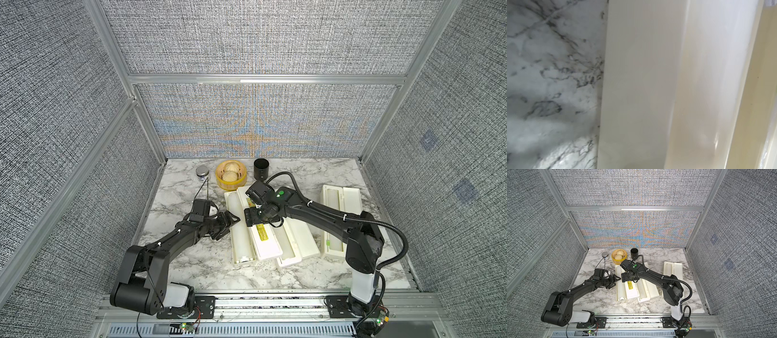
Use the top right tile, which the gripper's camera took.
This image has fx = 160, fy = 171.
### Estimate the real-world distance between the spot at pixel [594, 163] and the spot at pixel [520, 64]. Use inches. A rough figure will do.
approximately 3 inches

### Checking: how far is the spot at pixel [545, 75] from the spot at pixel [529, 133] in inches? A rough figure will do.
approximately 1 inch

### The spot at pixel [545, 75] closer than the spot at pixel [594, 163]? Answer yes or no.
yes

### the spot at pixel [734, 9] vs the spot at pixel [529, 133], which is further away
the spot at pixel [529, 133]

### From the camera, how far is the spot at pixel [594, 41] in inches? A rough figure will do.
approximately 4 inches

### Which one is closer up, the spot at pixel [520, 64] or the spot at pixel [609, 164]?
the spot at pixel [520, 64]

